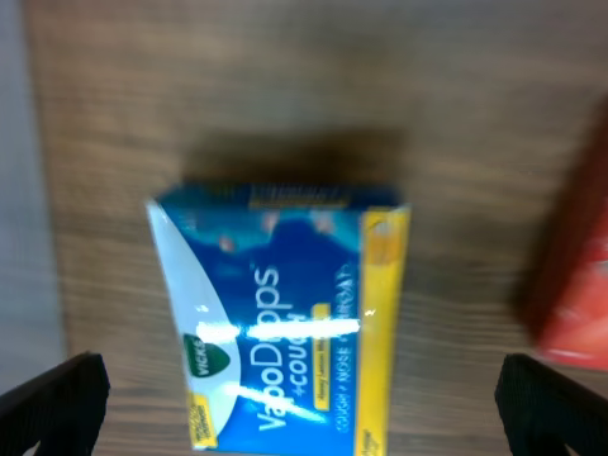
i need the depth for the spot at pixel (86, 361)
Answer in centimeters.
Maybe 8.8 centimeters.

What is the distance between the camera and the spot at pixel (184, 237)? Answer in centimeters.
Approximately 12.5 centimeters.

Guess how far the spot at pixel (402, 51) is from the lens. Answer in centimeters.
Roughly 13.0 centimeters from the viewpoint.

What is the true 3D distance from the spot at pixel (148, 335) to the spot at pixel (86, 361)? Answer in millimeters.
Approximately 101 millimeters.

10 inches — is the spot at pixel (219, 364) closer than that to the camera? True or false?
True.

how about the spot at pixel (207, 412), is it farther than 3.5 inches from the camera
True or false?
True.

